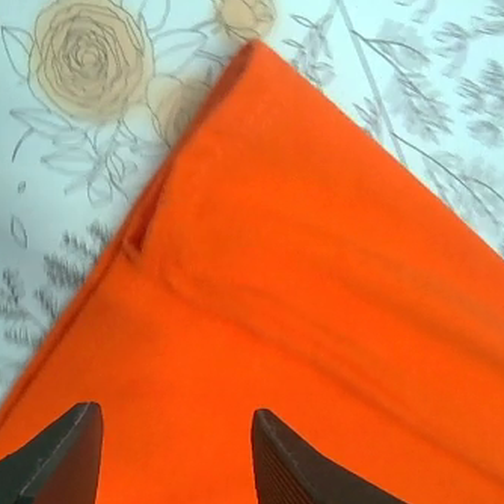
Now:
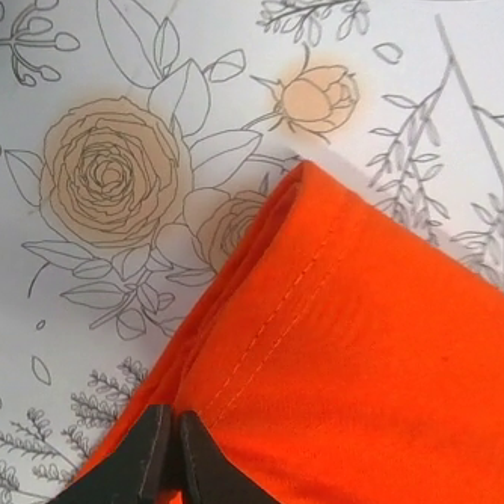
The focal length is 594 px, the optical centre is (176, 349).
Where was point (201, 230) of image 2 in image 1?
[159, 109]
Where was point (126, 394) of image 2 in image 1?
[92, 256]
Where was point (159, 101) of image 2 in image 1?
[130, 0]
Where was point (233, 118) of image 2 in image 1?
[185, 20]
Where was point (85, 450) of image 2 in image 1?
[53, 311]
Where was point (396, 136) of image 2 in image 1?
[300, 47]
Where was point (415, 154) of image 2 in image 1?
[315, 63]
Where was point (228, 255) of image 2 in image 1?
[181, 129]
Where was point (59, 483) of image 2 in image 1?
[27, 348]
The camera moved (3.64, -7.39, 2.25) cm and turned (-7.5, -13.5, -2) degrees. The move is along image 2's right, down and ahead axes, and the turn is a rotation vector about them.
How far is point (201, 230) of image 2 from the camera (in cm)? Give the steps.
Same point in image 1: (159, 109)
Lens distortion: small
Corrected for the turn = (159, 109) rotated by (7.5, 13.5, 2) degrees = (315, 7)
Shift in y = 7 − 230 = -223 px
Pixels from centre = 7 − 349 = -342 px
Depth = (focal length × move down − pixels from centre × move ahead) ÷ shift = (594 × (-7.39) − (-342) × 2.25) ÷ (-223) = (-4389.66 − (-769.5)) ÷ (-223) = -3620.16 ÷ (-223) = 16.2 cm
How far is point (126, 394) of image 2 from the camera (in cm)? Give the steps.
Same point in image 1: (92, 256)
Lens distortion: small
Corrected for the turn = (92, 256) rotated by (7.5, 13.5, 2) degrees = (237, 174)
Shift in y = 174 − 394 = -220 px
Pixels from centre = 174 − 349 = -175 px
Depth = (focal length × move down − pixels from centre × move ahead) ÷ shift = (594 × (-7.39) − (-175) × 2.25) ÷ (-220) = (-4389.66 − (-393.75)) ÷ (-220) = -3995.91 ÷ (-220) = 18.2 cm
